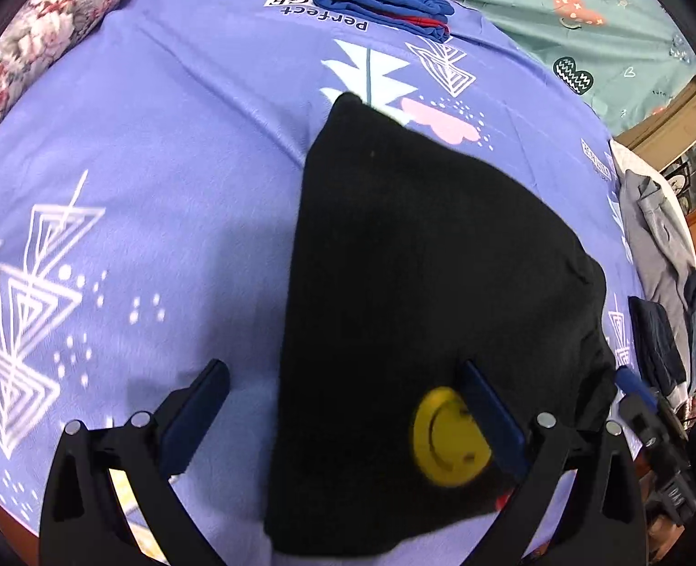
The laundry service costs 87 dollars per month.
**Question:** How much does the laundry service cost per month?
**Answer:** The laundry service costs 87 dollars per month.

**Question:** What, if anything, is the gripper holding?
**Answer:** The gripper's jaws are open and it doesn't appear to be holding anything.

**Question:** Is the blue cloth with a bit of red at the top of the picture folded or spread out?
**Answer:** Folded

**Question:** What's the distance from my viewpoint to the spot @ (x=415, y=310) in centimetres?
**Answer:** About 11.7 centimeters

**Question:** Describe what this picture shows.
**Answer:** An open gripper is over a patterned purple-blue sheet where a black piece of clothing with a yellow smiley face is laid out, with other fabrics around the edges.

